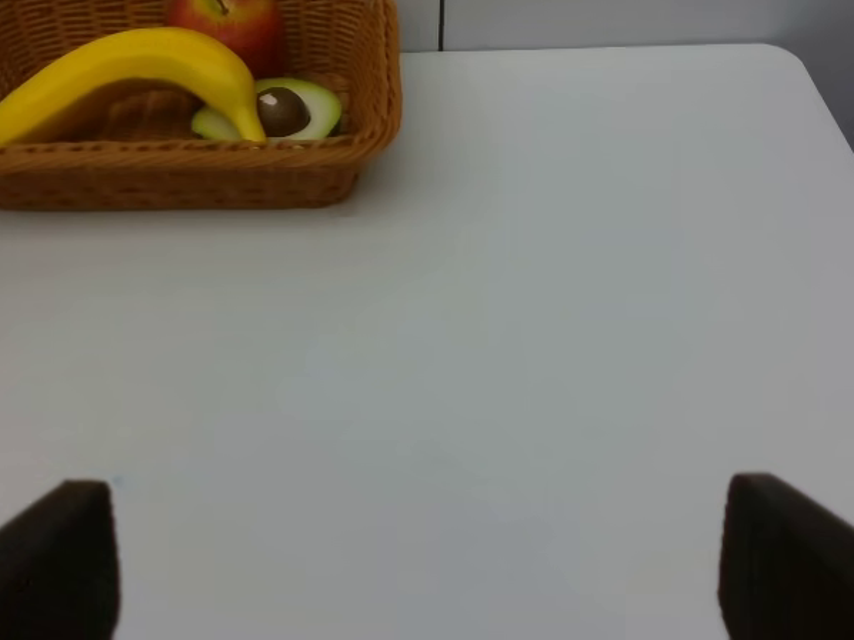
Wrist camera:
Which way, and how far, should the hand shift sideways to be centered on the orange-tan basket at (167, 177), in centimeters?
12.8cm left
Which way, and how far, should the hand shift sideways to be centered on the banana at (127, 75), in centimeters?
15.6cm left
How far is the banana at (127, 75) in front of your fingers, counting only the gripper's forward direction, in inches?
16.1in
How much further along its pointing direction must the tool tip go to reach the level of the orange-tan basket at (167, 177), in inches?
14.5in
